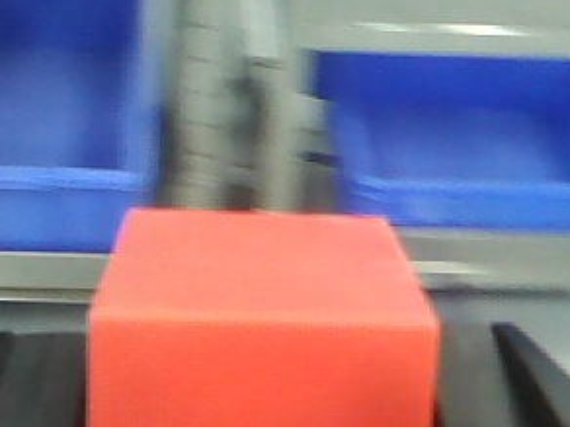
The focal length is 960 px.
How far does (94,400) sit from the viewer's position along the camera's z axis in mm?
95

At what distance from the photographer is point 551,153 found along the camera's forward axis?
156.2 centimetres

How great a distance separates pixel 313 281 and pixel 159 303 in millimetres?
17

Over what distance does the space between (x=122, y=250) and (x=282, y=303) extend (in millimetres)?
21

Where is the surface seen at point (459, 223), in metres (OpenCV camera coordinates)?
(0.235, 0.012, 1.318)

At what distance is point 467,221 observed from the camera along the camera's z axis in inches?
51.88

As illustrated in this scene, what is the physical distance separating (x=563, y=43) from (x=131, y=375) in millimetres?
1113

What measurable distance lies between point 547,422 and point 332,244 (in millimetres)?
31

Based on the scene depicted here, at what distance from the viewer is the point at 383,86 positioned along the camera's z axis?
1565 mm

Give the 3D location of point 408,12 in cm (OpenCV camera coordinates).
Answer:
(14.2, -23.0, 109.5)

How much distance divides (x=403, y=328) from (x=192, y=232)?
0.032m

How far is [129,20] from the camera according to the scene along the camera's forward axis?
1471 mm

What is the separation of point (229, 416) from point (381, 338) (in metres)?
0.017

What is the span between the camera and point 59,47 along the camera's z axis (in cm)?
152.0

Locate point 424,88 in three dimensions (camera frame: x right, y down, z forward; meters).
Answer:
(0.229, -0.205, 1.577)

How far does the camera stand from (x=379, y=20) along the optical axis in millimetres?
1098

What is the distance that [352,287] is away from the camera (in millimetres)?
102

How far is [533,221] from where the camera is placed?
135.3cm
